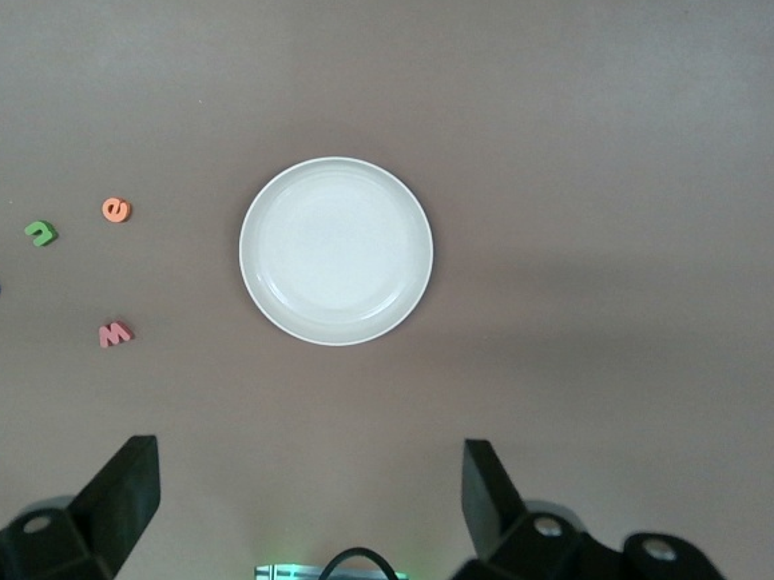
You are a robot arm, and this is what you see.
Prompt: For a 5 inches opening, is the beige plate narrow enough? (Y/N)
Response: N

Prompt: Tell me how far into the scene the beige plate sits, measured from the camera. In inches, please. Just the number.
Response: 21.7

